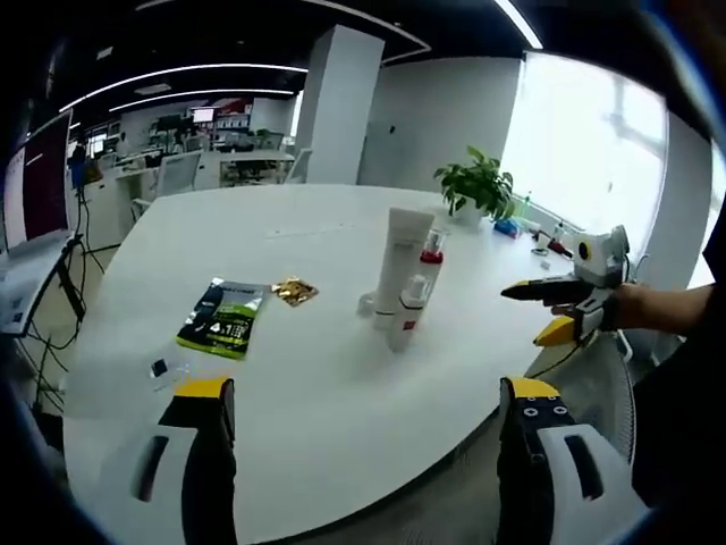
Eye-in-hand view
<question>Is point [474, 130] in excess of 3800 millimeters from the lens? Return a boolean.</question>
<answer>False</answer>
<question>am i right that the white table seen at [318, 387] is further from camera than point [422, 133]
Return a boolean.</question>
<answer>False</answer>
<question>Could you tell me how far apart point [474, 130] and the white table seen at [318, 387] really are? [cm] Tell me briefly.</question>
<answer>The Euclidean distance from point [474, 130] to the white table seen at [318, 387] measures 292.8 centimeters.</answer>
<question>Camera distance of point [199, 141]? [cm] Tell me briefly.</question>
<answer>The range from the camera to point [199, 141] is 255.6 centimeters.</answer>
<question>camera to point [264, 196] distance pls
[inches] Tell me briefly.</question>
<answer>The range from the camera to point [264, 196] is 34.0 inches.</answer>
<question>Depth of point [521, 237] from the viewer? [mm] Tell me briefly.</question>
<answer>Looking through the camera, point [521, 237] is about 1118 millimeters away.</answer>
